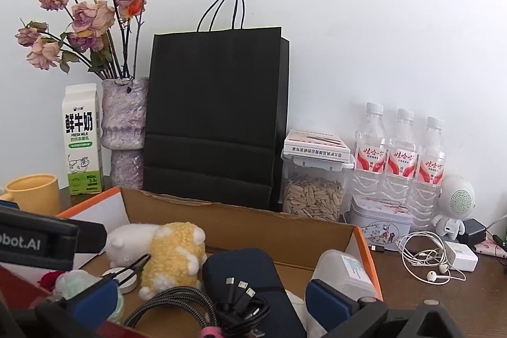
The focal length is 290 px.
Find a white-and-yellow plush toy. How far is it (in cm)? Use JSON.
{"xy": [178, 245], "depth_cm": 29.4}
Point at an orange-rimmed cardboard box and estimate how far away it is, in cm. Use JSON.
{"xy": [295, 241], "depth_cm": 34.6}
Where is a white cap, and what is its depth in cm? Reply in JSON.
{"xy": [371, 107], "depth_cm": 44.0}
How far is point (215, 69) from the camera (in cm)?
45.2
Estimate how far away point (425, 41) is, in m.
0.369
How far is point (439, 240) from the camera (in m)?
0.410
